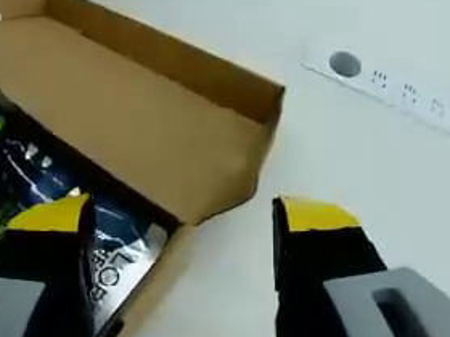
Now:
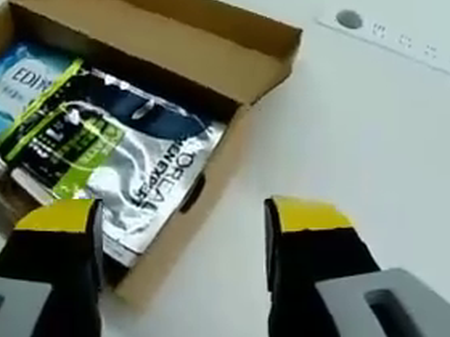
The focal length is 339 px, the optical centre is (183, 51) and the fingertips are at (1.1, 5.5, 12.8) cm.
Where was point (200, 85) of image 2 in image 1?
[132, 190]
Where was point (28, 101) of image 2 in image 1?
out of view
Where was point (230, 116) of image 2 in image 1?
[171, 229]
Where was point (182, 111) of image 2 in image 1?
[113, 209]
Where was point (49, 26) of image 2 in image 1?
out of view
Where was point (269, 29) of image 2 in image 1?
[246, 85]
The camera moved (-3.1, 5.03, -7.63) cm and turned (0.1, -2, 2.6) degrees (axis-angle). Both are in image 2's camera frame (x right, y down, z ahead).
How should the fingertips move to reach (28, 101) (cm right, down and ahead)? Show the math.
Same point in image 1: out of view, so can't triangulate
Depth by eye ≈ 30.2 cm
Right of the camera ≈ -15.1 cm
Down from the camera ≈ 4.9 cm
Offset = (right, down, depth) - fingertips = (-15.1, 4.9, 30.2) - (1.1, 5.5, 12.8) = (-16.2, -0.6, 17.4) cm
Would the fingertips close on that exact spot? no
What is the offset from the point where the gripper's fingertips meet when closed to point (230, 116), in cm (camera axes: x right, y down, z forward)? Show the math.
Same point in image 1: (171, 229)
Lens distortion: too large to triangulate
Depth by eye ≈ 24.7 cm
Right of the camera = (x - centre x) × depth / focal length = (230 - 183) × 24.7 / 339 = 3.4 cm
Down from the camera = (y - centre y) × depth / focal length = (116 - 51) × 24.7 / 339 = 4.7 cm
Offset = (right, down, depth) - fingertips = (3.4, 4.7, 24.7) - (1.1, 5.5, 12.8) = (2.3, -0.8, 11.9) cm
Would the fingertips close on that exact spot? no
